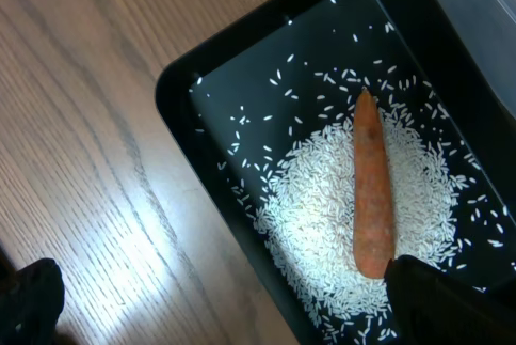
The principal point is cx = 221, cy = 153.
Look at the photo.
Q: Output the position of the carrot relative to the camera: x, y, z in m, axes x right, y up, z backward.
A: (0.102, -0.026, -0.235)
Q: In m, what is the displacement from the camera's optical center to the rice? Use the axes x right, y up, z backward.
A: (0.070, -0.055, -0.258)
